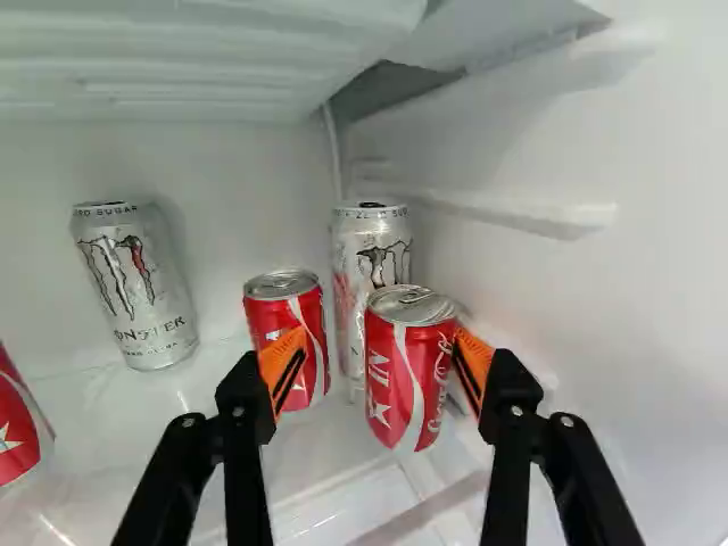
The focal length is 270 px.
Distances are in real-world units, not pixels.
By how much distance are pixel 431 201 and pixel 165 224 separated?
0.815 feet

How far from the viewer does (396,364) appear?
0.152 m

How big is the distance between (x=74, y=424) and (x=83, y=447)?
2.5 centimetres

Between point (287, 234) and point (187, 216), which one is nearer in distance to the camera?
point (187, 216)

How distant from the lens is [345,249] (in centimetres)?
18.9

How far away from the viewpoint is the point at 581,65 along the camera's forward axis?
103mm

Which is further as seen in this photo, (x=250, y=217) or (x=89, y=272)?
(x=250, y=217)

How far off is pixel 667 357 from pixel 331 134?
33.0 cm

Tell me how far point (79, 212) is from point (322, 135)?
231 millimetres

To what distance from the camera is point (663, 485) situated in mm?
104

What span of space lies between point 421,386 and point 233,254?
0.856 ft

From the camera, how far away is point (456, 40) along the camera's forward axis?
117 millimetres

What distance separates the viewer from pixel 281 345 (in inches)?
6.35

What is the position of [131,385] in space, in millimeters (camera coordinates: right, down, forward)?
(-262, 109, 287)

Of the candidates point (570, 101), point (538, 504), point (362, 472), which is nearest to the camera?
point (570, 101)

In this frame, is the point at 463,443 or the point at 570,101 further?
the point at 463,443

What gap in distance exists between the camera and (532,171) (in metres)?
0.129

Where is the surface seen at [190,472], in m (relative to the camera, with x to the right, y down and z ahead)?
(-0.074, 0.075, 0.107)

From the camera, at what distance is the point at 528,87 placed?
12.3cm

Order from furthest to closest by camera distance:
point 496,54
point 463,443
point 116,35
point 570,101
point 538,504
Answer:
point 463,443
point 538,504
point 496,54
point 570,101
point 116,35

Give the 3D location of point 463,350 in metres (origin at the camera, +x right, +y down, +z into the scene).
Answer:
(0.051, 0.039, 0.158)

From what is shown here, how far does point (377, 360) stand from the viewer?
0.520ft

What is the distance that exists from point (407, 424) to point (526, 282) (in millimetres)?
108
